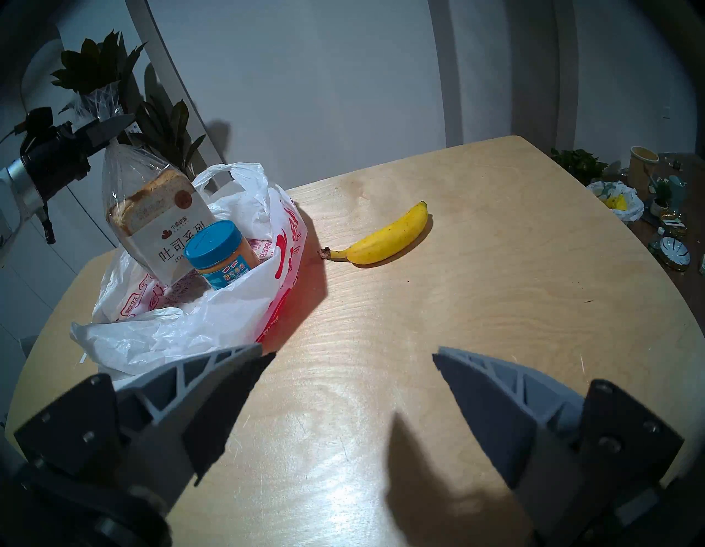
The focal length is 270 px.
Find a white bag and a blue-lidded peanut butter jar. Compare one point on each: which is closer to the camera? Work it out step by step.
White bag: pixel (135, 335), depth ~ 25.3 cm
Blue-lidded peanut butter jar: pixel (221, 255), depth ~ 31.2 cm
Comparison: 25.3 < 31.2
Closer to the camera: white bag
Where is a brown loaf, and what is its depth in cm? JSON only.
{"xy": [133, 213], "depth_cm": 29.5}
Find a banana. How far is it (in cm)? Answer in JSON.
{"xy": [395, 236], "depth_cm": 32.4}
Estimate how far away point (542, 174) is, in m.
0.377
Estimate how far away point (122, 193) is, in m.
0.288
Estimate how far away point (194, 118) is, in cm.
135.3
